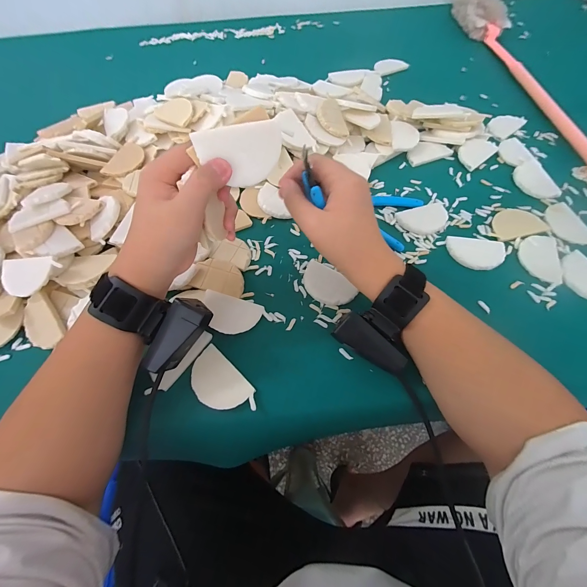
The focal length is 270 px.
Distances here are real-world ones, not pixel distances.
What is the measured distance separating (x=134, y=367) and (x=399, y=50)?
80.1cm

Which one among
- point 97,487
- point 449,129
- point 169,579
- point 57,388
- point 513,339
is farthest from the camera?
point 449,129

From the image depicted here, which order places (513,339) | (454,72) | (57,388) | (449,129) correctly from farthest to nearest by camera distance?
(454,72) → (449,129) → (513,339) → (57,388)

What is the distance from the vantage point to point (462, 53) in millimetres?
575

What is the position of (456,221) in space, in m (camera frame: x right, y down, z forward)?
(0.220, -0.097, 0.371)

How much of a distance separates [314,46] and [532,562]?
0.88m

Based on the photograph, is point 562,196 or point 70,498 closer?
point 70,498

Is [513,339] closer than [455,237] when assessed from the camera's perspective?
Yes

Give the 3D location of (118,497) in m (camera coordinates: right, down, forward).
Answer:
(-0.246, 0.287, 0.386)

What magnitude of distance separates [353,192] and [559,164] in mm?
408

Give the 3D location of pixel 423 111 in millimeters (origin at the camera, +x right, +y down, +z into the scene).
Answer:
(204, -287, 432)

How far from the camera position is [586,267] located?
0.32 m

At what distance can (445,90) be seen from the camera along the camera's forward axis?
0.53 m

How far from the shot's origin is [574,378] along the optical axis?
0.29 meters

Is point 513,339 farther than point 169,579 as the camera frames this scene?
No

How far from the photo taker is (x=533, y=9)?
65.7 centimetres

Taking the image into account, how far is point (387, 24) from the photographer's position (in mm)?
668

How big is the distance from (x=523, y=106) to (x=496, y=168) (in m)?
0.18

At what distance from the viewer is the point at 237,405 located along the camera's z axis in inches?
10.39

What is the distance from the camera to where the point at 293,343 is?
11.72 inches

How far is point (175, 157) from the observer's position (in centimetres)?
21.3

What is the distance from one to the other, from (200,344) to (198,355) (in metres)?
0.01

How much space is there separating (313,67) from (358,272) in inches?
22.87
